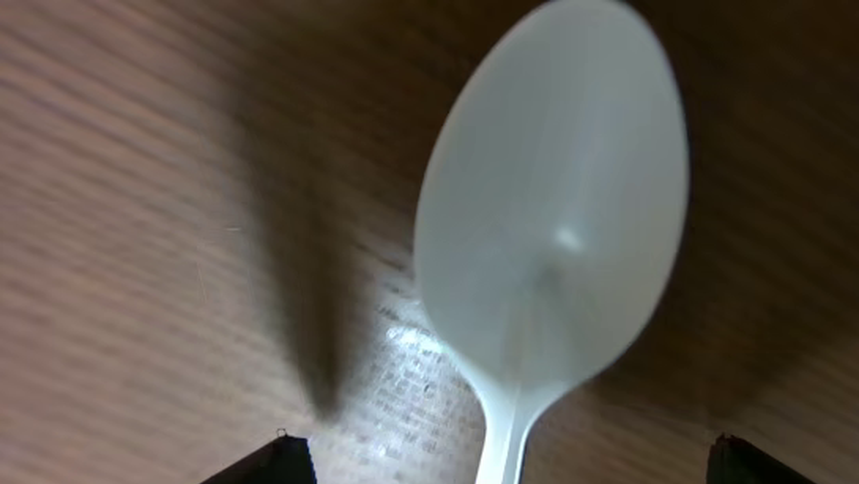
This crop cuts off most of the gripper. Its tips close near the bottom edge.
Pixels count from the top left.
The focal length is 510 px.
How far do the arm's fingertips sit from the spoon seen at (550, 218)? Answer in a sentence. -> The spoon seen at (550, 218) is located 4.8 cm from the end effector's fingertips.
